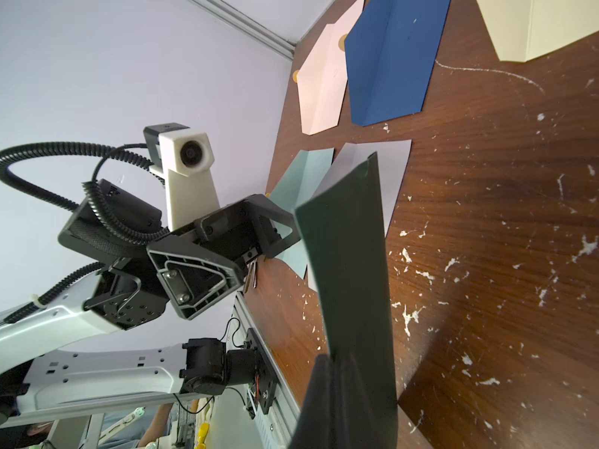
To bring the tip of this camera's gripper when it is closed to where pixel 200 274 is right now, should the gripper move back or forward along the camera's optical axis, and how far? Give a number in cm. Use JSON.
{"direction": "forward", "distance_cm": 12.9}

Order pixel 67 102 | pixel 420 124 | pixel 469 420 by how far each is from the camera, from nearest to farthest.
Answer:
pixel 469 420 → pixel 420 124 → pixel 67 102

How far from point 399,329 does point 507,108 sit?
22.1 cm

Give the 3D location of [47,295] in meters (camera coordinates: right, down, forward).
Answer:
(-0.297, 0.078, 0.329)

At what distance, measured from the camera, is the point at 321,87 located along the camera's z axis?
558 millimetres

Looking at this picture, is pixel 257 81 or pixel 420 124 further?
pixel 257 81

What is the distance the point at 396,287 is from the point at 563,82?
0.710ft

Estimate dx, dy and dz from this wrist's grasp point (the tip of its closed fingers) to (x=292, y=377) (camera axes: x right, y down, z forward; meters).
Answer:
(-0.020, 0.189, 0.329)

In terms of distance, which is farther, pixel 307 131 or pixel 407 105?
pixel 307 131

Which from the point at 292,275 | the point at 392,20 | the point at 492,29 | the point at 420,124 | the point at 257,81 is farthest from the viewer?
the point at 257,81

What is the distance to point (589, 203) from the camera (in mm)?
143

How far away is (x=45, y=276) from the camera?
65.4 centimetres

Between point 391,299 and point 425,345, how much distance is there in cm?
5.7

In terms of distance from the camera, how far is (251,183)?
2.689 feet

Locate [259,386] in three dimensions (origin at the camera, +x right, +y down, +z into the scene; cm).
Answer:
(-7.8, 30.6, 51.6)

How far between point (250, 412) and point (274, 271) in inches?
10.81

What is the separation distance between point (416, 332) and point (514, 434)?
0.309 feet

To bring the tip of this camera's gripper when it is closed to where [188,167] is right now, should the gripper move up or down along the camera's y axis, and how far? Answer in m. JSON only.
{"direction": "up", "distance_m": 0.096}

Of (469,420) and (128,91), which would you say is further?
(128,91)

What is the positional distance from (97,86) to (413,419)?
884 mm

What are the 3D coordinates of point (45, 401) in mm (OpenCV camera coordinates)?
(-367, 241, 404)

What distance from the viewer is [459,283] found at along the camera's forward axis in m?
0.21

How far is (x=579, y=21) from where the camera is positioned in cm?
16.9

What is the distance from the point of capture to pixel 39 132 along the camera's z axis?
24.81 inches

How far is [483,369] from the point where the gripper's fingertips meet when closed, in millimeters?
162

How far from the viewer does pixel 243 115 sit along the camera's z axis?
795 millimetres

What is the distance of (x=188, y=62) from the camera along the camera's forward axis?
2.397 feet
